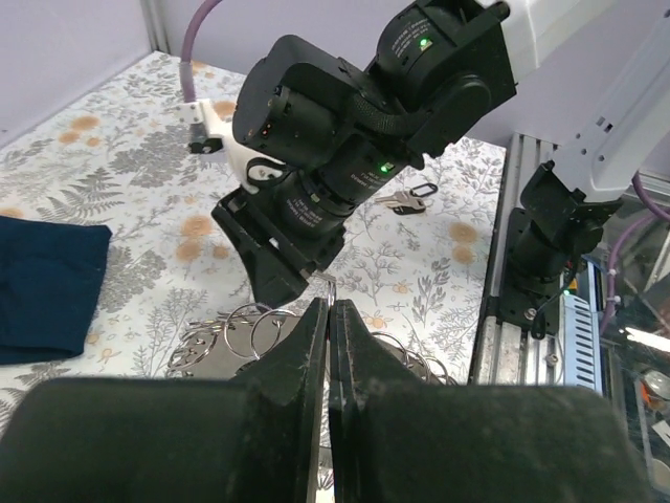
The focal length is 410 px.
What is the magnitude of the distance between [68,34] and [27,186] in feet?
0.944

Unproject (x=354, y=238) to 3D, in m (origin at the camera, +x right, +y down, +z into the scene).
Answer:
(0.022, -0.024, 0.536)

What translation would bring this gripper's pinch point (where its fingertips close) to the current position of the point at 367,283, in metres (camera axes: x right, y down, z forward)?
(0.040, 0.013, 0.343)

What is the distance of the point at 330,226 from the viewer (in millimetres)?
323

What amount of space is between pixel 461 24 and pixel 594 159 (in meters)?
0.228

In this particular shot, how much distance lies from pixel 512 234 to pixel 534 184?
117mm

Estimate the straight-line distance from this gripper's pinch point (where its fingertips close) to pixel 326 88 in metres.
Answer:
0.139

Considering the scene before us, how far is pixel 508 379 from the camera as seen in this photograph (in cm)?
42.9

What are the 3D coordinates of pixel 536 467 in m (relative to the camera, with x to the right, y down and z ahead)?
(0.014, 0.015, 0.029)

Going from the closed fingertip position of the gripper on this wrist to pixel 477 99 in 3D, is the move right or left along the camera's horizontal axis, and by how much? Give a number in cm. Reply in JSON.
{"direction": "right", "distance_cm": 8.6}

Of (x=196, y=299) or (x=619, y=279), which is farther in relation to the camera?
(x=619, y=279)

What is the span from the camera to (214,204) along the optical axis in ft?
1.806

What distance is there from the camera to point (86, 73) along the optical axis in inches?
27.71

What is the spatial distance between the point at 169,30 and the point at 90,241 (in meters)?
0.572

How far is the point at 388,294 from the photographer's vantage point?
485mm

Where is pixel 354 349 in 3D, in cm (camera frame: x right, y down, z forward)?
(0.4, 2.1, 9.4)

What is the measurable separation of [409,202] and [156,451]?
578 mm

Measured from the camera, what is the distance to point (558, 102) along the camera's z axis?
26.69 inches

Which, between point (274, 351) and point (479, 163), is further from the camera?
point (479, 163)

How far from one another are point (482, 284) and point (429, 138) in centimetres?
30.3

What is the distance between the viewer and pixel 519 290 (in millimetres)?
493

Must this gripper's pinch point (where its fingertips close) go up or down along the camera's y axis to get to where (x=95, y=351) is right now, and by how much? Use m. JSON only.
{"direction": "down", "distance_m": 0.077}

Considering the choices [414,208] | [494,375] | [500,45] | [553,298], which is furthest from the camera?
[414,208]

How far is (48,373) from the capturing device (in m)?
0.389

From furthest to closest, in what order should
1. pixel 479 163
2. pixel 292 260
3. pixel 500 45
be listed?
pixel 479 163, pixel 292 260, pixel 500 45

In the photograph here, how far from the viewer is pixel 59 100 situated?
0.663 metres

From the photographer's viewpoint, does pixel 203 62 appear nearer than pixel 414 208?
No
